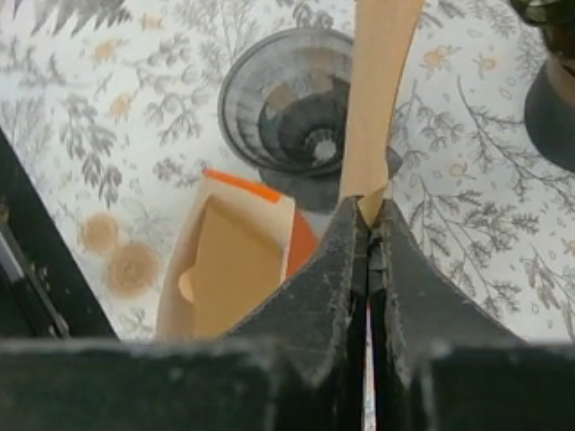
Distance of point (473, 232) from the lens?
18.3 inches.
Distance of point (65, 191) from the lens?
21.8 inches.
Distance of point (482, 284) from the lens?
17.8 inches.
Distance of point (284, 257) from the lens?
14.4 inches.
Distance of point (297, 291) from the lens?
3.9 inches.
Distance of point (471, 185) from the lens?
18.8 inches.
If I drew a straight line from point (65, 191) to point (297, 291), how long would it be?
19.1 inches.
